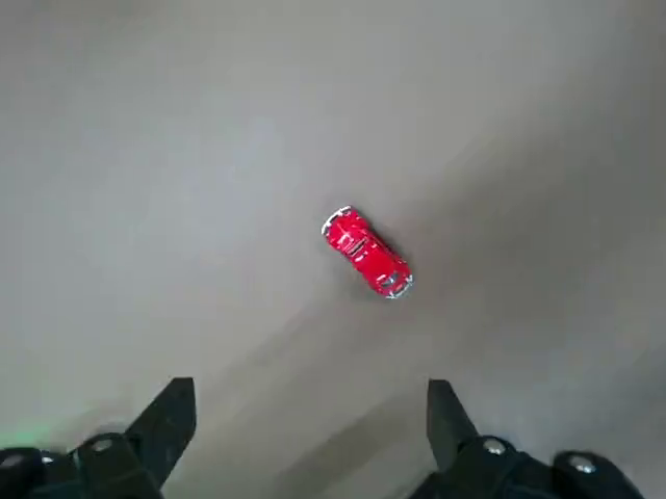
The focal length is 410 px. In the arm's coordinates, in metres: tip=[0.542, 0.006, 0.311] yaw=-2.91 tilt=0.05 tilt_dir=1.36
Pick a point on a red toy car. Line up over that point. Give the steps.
Red toy car: pixel (348, 233)
Where the gripper would land: (337, 253)
Gap right in the picture ≈ 0.011 m
Gap up in the picture ≈ 0.026 m
Picture right, in the arm's axes = (cos(yaw), sin(yaw)) = (cos(-2.91), sin(-2.91)) = (-0.973, -0.230)
Picture up, in the arm's axes = (-sin(yaw), cos(yaw)) = (0.230, -0.973)
Move = gap right × picture right + gap up × picture up = 0.011 × (-0.973, -0.230) + 0.026 × (0.230, -0.973) = (-0.005, -0.028) m
New position = tip + move = (0.542, 0.006) + (-0.005, -0.028) = (0.537, -0.022) m
Distance to move = √((-0.005)² + (-0.028)²) = 0.028 m
Lined up to begin with (within 0.02 m)? 0.028 ≥ 0.02, so no
